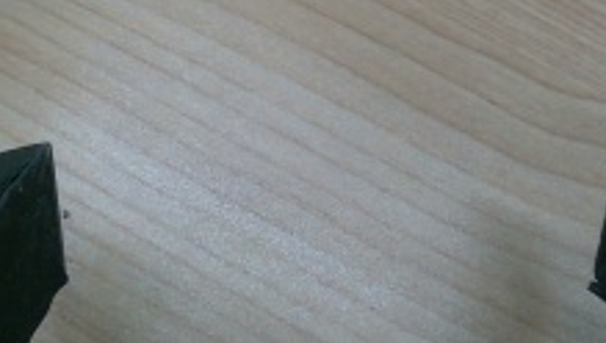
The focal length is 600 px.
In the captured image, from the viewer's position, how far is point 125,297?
110 millimetres

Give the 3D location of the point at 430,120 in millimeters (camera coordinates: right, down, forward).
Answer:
(26, -11, 125)

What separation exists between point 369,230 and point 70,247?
5.6cm

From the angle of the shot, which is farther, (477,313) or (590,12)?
(590,12)

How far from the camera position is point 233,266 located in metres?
0.113

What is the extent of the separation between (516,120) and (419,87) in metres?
0.021

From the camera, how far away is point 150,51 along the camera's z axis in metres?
0.125

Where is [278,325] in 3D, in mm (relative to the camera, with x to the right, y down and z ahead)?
(-5, 27, 110)

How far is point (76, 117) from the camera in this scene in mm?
119

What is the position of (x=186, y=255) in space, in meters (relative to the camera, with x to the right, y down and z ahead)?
(-0.022, 0.016, 0.113)

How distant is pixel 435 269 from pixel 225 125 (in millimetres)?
49

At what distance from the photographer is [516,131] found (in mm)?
125

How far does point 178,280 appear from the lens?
4.38 inches

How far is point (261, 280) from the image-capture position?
0.112 metres

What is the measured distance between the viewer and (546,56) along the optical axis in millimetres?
131

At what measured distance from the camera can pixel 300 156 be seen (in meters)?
0.120

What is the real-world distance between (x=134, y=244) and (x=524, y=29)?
0.310ft

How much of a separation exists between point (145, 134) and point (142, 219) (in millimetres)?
17

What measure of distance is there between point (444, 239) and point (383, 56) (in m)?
0.040

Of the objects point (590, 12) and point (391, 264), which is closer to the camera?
point (391, 264)

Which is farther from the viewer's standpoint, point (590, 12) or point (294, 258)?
point (590, 12)
